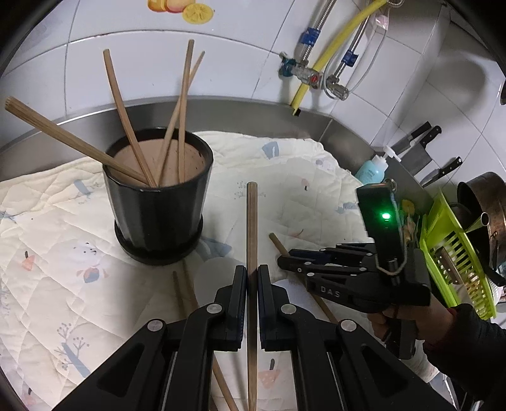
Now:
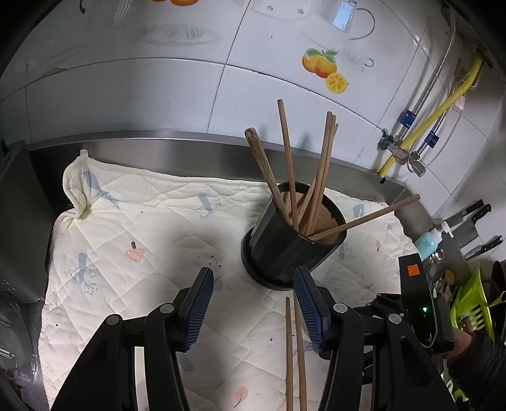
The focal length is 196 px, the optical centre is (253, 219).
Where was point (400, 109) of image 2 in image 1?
[299, 30]
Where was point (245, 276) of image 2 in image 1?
[123, 256]
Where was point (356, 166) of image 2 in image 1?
[255, 100]
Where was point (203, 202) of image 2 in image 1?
[79, 188]
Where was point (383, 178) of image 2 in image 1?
[298, 109]
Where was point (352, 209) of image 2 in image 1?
[261, 149]
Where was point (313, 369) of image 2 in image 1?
[233, 359]
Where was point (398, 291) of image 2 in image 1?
[345, 233]
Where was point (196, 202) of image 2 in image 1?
[73, 190]
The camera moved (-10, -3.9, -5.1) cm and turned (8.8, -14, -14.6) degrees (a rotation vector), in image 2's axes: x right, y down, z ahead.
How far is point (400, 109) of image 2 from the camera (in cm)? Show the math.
Match in image 1: (299, 30)
Lens distortion: too large to triangulate
Estimated depth ≈ 29.1 cm
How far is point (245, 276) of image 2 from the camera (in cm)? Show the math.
Match in image 1: (123, 256)
Lens distortion: too large to triangulate
Estimated depth ≈ 26.0 cm
